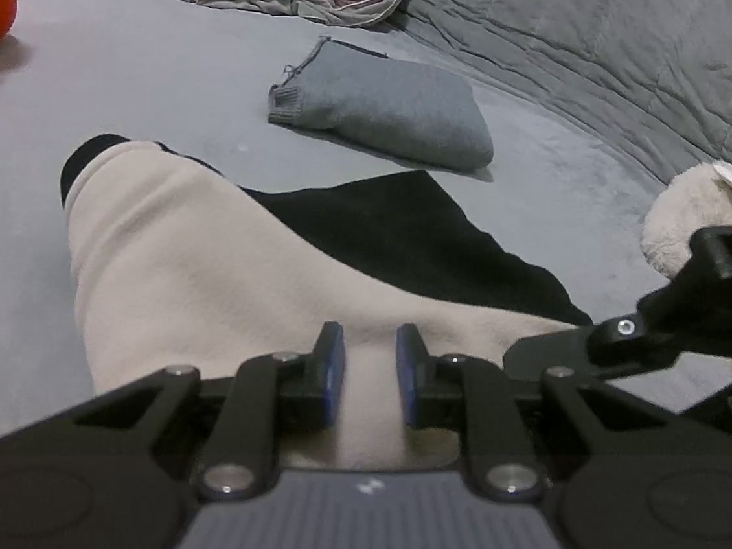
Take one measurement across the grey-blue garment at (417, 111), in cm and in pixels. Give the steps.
Real span ~ 19.5 cm
Edges: (288, 76), (488, 130)
Span in pixels = sqrt((488 - 288)**2 + (130 - 76)**2) = 207 px
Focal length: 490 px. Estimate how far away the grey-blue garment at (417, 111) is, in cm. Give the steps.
Depth = focal length * real span / span in pixels = 490 * 19.5 / 207 = 46.2 cm
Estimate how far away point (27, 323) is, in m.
0.160
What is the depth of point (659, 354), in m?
0.126
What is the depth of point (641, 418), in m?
0.071
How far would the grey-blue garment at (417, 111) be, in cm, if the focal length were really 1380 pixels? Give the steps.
Depth = focal length * real span / span in pixels = 1380 * 19.5 / 207 = 130.0 cm
